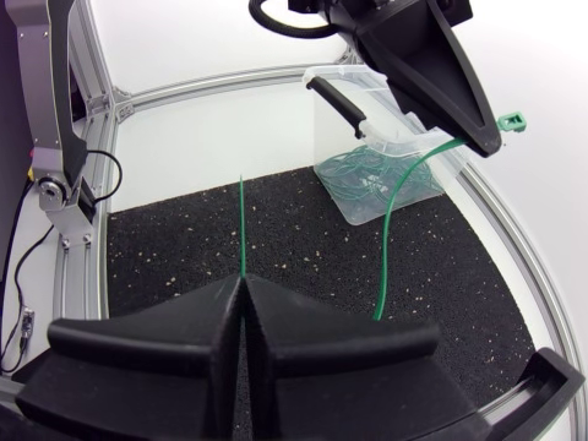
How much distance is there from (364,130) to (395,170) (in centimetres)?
9.9

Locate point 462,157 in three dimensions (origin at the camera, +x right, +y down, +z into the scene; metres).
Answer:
(0.280, -0.096, 0.388)

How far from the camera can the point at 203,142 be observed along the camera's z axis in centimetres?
51.5

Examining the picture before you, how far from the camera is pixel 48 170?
236 mm

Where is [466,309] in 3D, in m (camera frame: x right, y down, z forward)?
(0.263, 0.132, 0.345)

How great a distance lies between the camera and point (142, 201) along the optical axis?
0.408 metres

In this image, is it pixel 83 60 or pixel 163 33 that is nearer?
pixel 83 60

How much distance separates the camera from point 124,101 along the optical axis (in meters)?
0.549

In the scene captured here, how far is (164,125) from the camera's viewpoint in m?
0.543

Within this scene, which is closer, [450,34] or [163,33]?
[450,34]

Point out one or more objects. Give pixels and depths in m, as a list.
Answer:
- bin (374, 179): 0.346 m

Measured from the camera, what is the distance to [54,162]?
0.770 ft

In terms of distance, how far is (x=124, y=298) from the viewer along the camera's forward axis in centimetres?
30.3

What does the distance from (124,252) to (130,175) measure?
17.4cm

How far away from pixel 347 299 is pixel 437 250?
179 mm

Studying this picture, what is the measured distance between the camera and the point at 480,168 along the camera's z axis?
0.507m

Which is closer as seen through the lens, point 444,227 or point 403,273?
point 403,273

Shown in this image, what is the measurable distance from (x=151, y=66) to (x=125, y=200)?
0.387 meters
